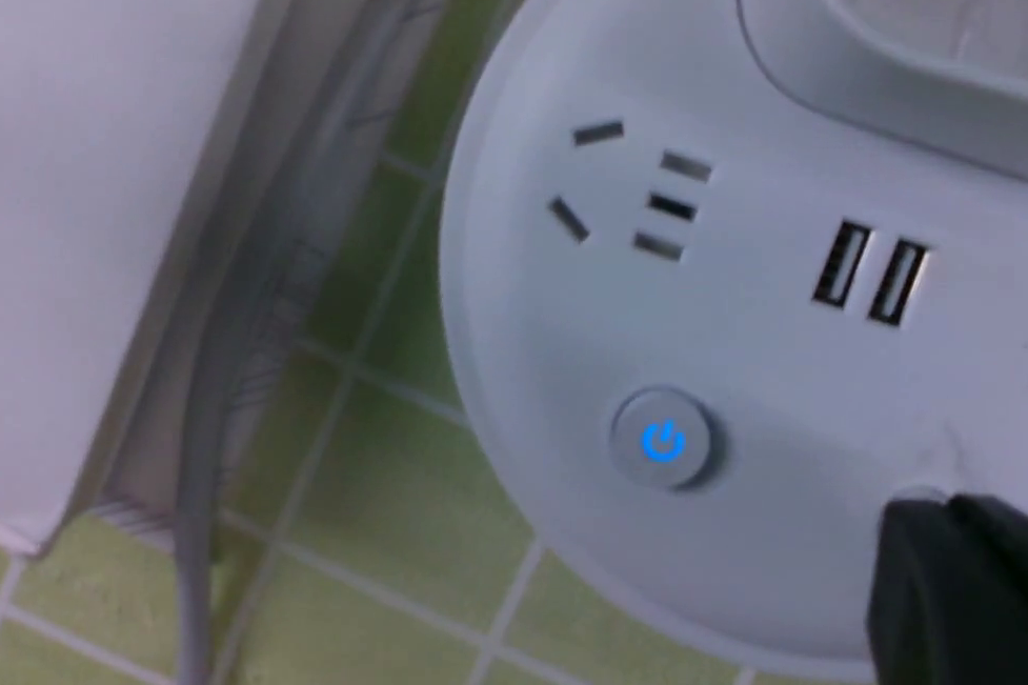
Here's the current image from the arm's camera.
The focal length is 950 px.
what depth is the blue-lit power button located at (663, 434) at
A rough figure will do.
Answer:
roughly 16 cm
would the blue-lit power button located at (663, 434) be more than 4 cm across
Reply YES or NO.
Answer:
NO
